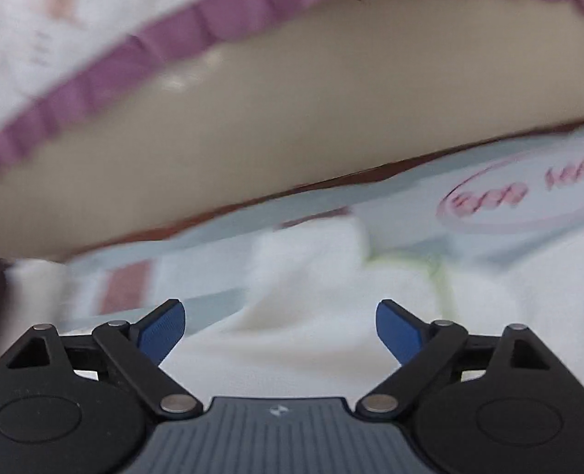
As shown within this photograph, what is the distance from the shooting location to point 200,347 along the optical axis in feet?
0.694

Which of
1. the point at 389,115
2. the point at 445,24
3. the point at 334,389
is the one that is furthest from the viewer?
the point at 389,115

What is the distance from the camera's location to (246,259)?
0.321 metres

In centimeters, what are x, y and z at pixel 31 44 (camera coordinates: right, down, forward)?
(-24.2, -18.2, 21.4)

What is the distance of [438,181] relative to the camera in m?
0.314

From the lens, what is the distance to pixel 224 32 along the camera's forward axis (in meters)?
0.240

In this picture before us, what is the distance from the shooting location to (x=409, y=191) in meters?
0.317

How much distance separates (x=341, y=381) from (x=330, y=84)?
0.784 ft

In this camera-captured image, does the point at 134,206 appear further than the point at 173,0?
Yes

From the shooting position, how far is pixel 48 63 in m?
0.231

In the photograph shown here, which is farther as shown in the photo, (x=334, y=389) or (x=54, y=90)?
(x=54, y=90)

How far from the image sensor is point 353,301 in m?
0.208

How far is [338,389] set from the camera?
17.6 cm

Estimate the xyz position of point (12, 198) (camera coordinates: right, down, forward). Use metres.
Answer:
(-0.362, -0.050, 0.335)

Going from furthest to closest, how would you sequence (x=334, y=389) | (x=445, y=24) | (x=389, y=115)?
(x=389, y=115) → (x=445, y=24) → (x=334, y=389)

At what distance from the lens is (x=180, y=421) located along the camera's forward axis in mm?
57

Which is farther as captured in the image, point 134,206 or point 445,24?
point 134,206

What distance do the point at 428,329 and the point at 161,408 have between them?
78mm

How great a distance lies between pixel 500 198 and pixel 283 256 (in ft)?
0.686

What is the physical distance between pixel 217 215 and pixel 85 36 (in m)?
0.238

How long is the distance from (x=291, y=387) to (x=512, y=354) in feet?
0.445

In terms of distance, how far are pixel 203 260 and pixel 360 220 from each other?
159mm

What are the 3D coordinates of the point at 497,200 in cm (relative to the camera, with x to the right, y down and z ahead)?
(19.0, -3.3, 27.4)
